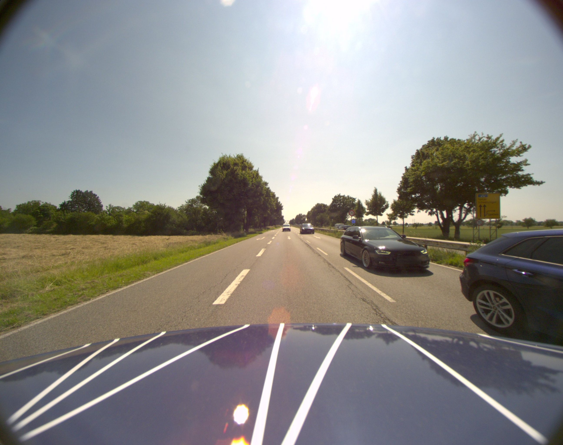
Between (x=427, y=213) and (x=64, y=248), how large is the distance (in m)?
49.4

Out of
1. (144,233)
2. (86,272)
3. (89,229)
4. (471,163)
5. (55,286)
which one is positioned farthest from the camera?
(89,229)

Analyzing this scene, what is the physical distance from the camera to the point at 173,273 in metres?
7.24

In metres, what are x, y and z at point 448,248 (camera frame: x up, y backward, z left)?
(-0.91, -7.60, -6.39)

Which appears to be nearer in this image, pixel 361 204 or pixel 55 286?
pixel 55 286

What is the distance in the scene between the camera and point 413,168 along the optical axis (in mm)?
25024

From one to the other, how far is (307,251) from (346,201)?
55.7 m

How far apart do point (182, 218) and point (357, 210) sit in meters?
50.6

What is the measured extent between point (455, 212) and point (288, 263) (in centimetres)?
2442

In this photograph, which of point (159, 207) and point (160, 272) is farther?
point (159, 207)

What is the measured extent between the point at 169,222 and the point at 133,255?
158ft

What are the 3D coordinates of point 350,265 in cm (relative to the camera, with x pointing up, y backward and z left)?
(-160, -782, -270)

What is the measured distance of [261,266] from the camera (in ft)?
26.2

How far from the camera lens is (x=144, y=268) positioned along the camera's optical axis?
841 cm

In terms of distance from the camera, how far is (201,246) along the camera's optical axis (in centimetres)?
1493

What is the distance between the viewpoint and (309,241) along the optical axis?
18991 mm

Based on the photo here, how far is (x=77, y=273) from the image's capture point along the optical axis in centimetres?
678

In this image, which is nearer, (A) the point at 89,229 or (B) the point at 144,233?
(B) the point at 144,233

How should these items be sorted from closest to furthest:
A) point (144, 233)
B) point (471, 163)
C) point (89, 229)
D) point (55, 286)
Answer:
point (55, 286) < point (471, 163) < point (144, 233) < point (89, 229)

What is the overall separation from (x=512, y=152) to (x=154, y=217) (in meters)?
61.5

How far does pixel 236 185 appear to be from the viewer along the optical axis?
28.6 metres

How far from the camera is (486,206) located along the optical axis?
17243 millimetres

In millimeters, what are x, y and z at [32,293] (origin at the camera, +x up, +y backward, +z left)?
(-1759, -5045, 6394)
